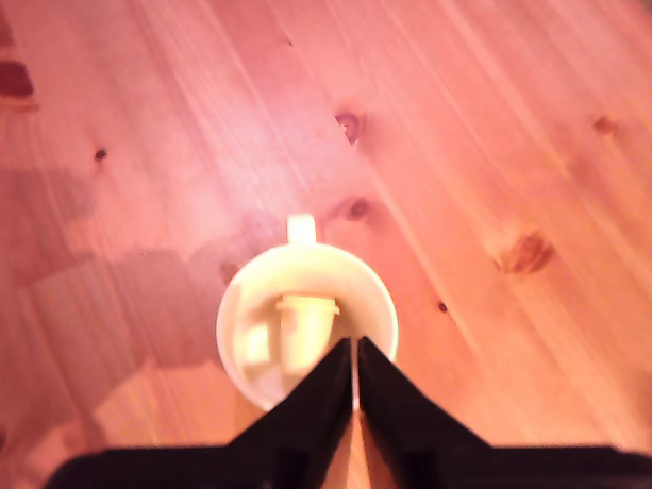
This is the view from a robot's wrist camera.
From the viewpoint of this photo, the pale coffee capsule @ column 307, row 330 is 26.1 cm away.
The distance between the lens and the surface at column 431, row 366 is 29.6 cm.
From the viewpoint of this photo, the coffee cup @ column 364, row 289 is 24.1 cm away.
